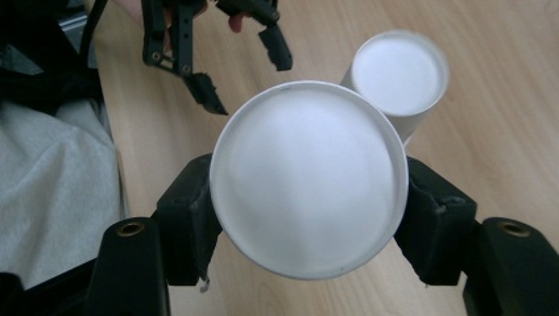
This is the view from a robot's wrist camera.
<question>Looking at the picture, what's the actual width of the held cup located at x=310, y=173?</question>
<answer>5.4 cm</answer>
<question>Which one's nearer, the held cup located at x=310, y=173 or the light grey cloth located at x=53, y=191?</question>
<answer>The held cup</answer>
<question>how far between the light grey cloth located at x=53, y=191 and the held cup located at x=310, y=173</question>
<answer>33.4 cm</answer>
